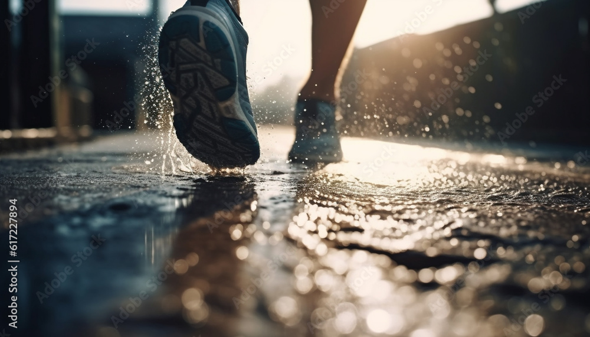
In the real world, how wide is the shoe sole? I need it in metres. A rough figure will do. 0.1
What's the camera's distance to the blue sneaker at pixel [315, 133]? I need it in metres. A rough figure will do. 1.4
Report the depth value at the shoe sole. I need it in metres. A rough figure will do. 1.0
